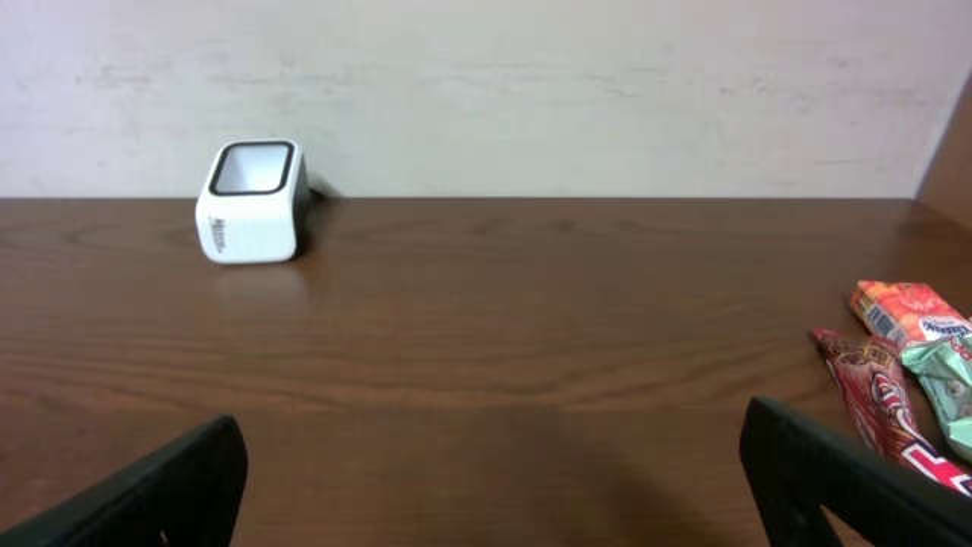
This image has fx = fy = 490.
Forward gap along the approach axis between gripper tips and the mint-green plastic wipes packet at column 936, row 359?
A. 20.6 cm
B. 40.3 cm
A
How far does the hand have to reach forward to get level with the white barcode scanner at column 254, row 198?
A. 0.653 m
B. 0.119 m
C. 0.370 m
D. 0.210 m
C
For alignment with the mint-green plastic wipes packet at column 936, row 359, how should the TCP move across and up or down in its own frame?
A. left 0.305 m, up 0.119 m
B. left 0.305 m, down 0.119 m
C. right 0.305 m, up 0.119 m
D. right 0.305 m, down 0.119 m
D
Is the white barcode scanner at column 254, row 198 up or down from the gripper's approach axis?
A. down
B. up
A
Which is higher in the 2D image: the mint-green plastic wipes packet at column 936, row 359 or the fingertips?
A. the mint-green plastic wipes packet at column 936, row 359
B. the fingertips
A
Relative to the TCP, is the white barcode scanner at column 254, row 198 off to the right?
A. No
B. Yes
A
